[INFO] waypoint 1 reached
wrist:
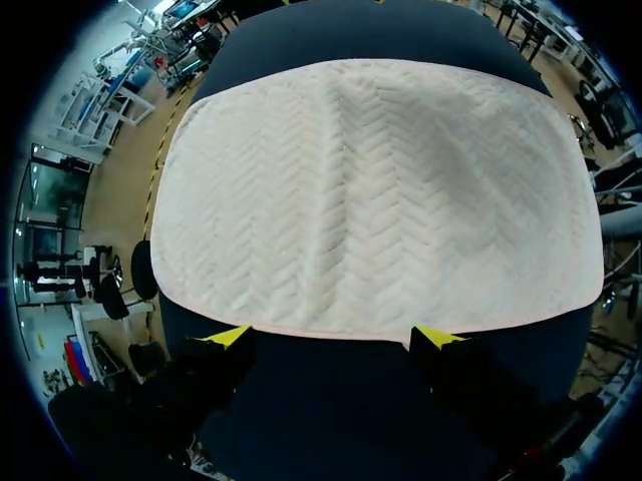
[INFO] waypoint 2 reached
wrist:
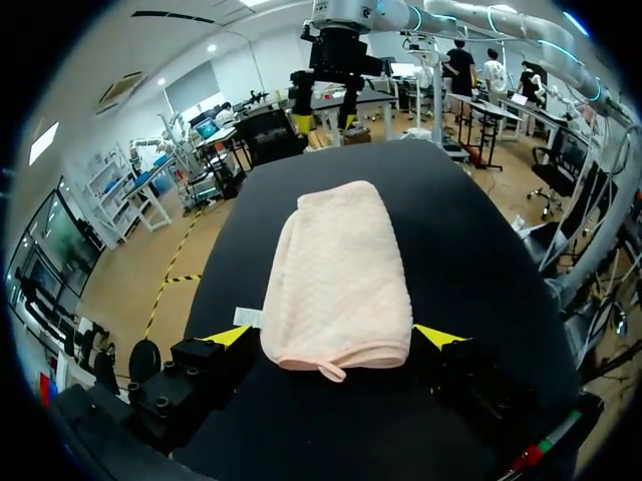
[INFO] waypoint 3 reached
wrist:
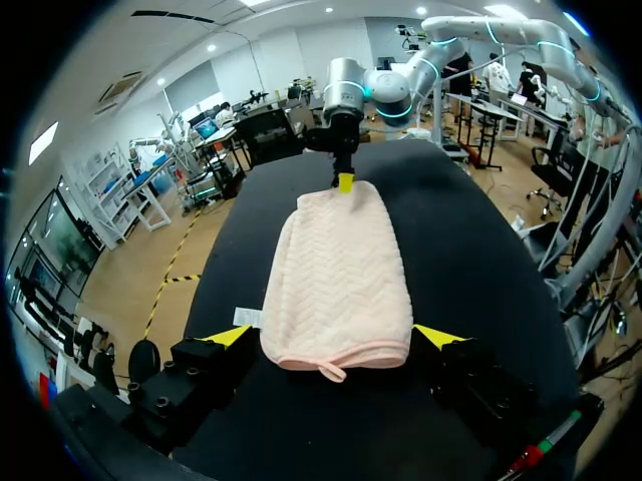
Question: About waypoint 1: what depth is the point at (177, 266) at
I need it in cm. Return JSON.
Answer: {"result_cm": 21.8}

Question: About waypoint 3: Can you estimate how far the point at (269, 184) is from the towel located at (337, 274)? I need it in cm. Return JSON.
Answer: {"result_cm": 42.5}

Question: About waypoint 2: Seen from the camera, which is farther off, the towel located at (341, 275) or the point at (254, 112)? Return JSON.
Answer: {"result": "point at (254, 112)"}

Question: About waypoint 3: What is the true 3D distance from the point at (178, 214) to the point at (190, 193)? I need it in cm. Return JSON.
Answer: {"result_cm": 37.2}

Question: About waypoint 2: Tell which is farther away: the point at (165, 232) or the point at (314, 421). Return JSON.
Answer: {"result": "point at (165, 232)"}

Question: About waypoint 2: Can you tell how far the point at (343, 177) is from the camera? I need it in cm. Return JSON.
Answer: {"result_cm": 54.8}

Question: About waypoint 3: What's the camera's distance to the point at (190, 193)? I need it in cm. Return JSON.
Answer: {"result_cm": 210.6}

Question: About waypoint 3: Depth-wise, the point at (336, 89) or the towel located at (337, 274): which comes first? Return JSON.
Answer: {"result": "towel located at (337, 274)"}

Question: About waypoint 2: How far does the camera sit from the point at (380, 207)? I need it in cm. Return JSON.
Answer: {"result_cm": 37.3}

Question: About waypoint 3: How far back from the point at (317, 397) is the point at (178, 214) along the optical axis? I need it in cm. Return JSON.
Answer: {"result_cm": 201.5}

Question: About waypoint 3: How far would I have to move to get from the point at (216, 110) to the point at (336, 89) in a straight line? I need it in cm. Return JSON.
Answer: {"result_cm": 452.7}

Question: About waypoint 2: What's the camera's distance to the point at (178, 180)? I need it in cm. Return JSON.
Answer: {"result_cm": 311.6}

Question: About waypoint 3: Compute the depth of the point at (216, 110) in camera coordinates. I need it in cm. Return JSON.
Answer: {"result_cm": 328.6}

